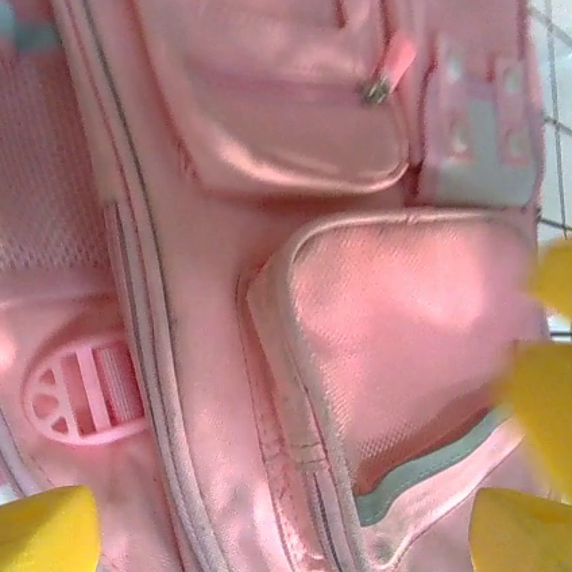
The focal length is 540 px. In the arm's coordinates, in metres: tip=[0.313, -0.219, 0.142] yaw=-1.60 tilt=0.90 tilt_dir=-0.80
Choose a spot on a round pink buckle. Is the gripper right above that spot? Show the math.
Round pink buckle: at (81, 397)
Spot straight below the gripper: (84, 461)
Gap right in the picture ≈ -0.002 m
Gap up in the picture ≈ 0.020 m
Picture right, in the arm's axes = (cos(yaw), sin(yaw)) = (cos(-1.60), sin(-1.60)) = (-0.029, -1.000)
Picture up, in the arm's axes = (-sin(yaw), cos(yaw)) = (1.000, -0.029)
Move = gap right × picture right + gap up × picture up = -0.002 × (-0.029, -1.000) + 0.020 × (1.000, -0.029) = (0.020, 0.001) m
Target = tip + move = (0.313, -0.219) + (0.020, 0.001) = (0.333, -0.218) m
Length of the move = √(0.020² + 0.001²) = 0.02002 m
Lined up (within 0.02 m)? 0.02002 ≥ 0.02, so no
